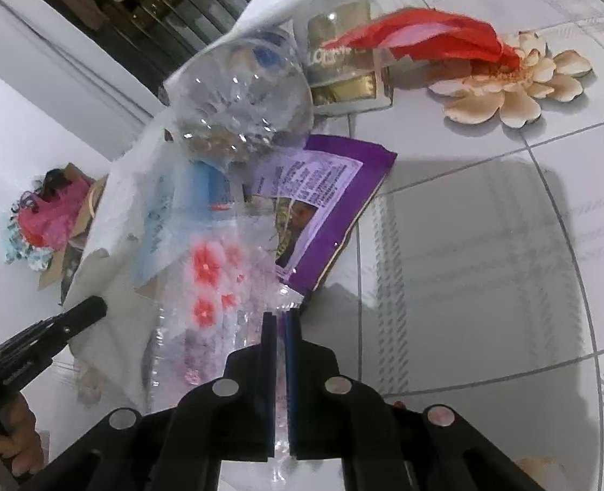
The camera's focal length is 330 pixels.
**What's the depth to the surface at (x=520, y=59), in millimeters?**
154 mm

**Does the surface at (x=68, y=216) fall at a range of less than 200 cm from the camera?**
Yes

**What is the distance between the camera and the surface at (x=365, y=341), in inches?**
6 in

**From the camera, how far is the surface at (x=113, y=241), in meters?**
0.36 m

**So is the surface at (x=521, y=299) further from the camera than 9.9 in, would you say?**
No

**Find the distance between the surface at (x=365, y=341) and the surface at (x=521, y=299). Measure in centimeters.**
7 cm

